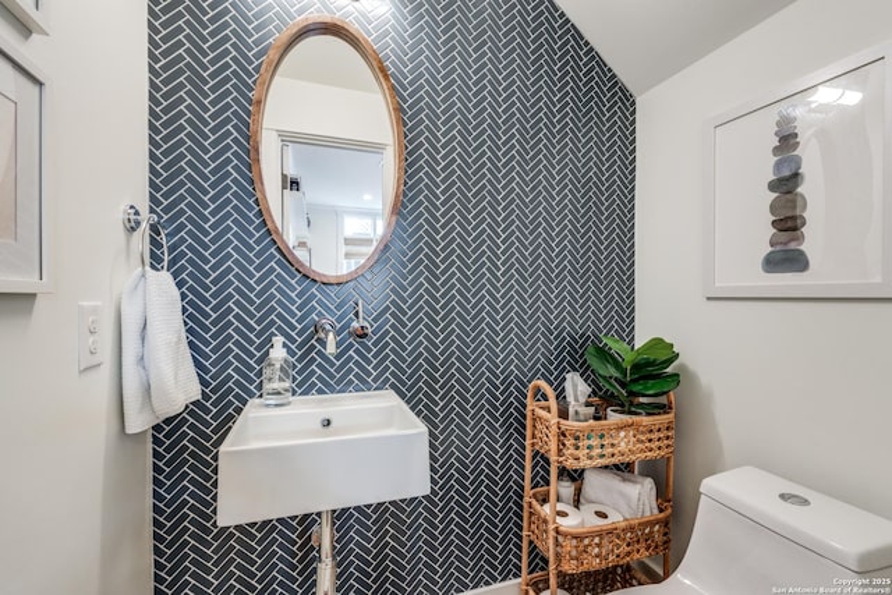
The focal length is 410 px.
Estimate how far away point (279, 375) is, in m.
1.28
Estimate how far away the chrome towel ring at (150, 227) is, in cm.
112.2
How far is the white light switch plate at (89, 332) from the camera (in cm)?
90.3
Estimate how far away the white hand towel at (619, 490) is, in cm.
144.9
